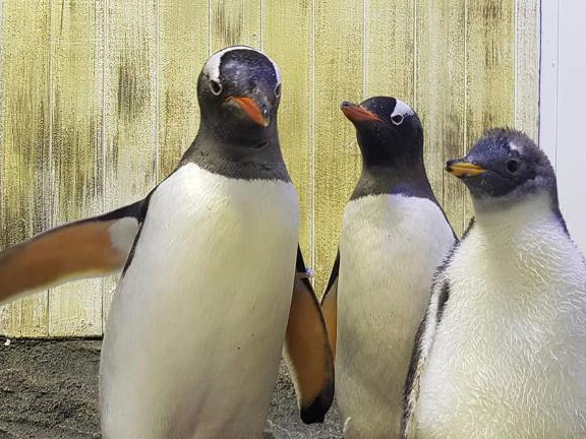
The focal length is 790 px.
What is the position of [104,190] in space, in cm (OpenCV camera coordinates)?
(-42, -6, 176)

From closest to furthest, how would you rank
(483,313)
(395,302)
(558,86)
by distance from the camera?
(483,313) → (395,302) → (558,86)

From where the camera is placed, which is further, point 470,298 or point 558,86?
point 558,86

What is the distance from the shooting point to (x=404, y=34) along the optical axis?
69.4 inches

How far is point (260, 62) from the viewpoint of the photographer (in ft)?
3.52

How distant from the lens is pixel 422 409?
38.0 inches

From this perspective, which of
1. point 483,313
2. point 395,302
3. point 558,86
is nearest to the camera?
point 483,313

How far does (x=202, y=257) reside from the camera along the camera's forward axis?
1076 millimetres

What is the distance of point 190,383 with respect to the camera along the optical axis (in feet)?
3.63

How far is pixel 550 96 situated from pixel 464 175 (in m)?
0.89

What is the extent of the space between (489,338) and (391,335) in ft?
1.17

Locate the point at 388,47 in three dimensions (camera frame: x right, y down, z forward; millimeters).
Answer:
(213, -385, 1767)

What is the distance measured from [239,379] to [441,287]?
0.32 meters

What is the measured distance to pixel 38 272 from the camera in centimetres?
124

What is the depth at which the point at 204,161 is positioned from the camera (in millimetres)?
1112

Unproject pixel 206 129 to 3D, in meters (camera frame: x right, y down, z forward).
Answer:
(-0.12, -0.13, 1.13)

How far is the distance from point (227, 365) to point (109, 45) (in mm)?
939

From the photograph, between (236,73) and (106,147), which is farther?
(106,147)

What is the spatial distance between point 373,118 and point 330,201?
1.67ft

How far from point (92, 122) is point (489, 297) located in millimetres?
1113

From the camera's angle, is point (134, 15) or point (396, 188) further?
point (134, 15)

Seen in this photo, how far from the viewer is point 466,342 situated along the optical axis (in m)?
0.94

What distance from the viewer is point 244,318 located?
3.61 ft
